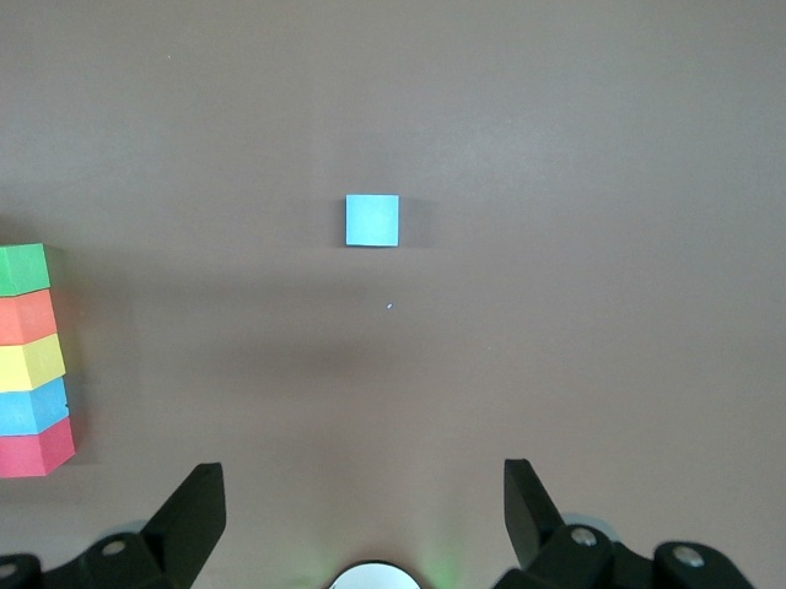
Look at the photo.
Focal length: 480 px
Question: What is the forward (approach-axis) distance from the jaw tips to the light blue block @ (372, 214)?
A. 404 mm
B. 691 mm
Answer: A

